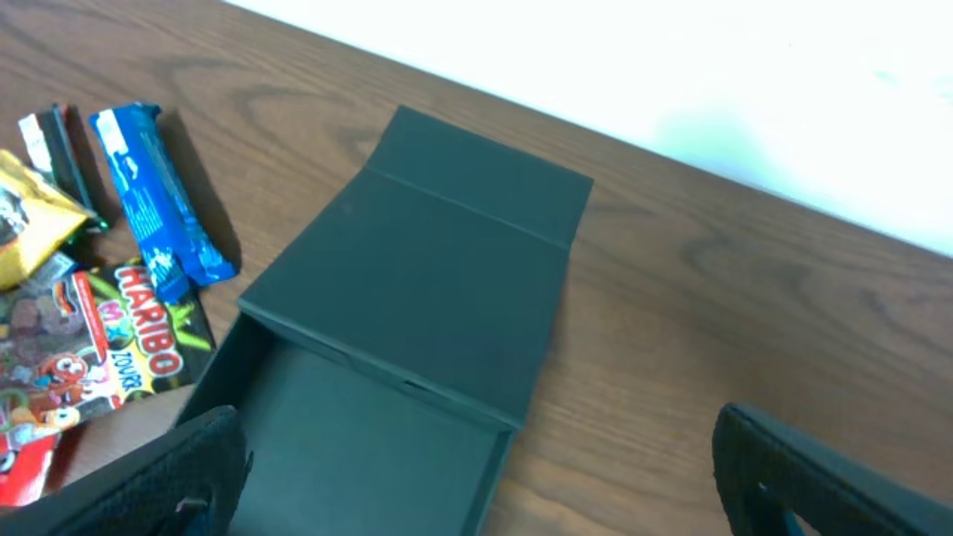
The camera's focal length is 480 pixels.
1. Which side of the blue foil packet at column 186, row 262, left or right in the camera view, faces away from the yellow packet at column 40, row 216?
right
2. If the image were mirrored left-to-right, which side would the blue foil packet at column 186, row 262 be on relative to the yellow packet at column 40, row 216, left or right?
left
